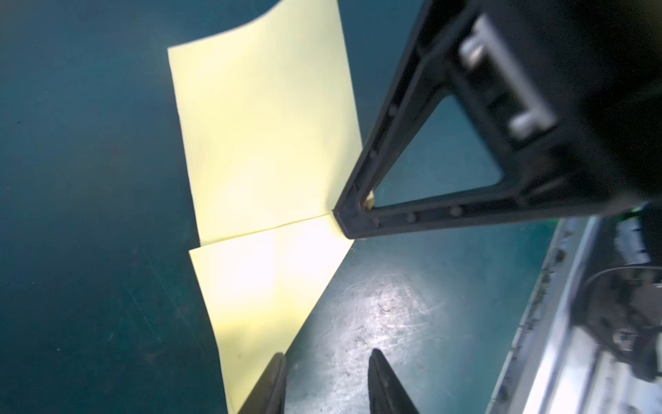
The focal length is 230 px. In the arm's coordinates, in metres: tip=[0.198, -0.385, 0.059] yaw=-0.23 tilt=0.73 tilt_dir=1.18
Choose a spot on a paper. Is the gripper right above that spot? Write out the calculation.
Paper: pixel (265, 95)
Going straight down, the gripper lands at: (314, 325)
Gap right in the picture ≈ -0.038 m
Gap up in the picture ≈ 0.143 m
Picture right, in the arm's axes = (cos(yaw), sin(yaw)) = (cos(-0.23), sin(-0.23)) = (0.974, -0.228)
Picture up, in the arm's axes = (-sin(yaw), cos(yaw)) = (0.228, 0.974)
Move = gap right × picture right + gap up × picture up = -0.038 × (0.974, -0.228) + 0.143 × (0.228, 0.974) = (-0.004, 0.148) m
Target = tip + move = (0.198, -0.385) + (-0.004, 0.148) = (0.194, -0.237) m
Length of the move = √((-0.004)² + 0.148²) = 0.148 m
Lined up (within 0.02 m)? 0.148 ≥ 0.02, so no
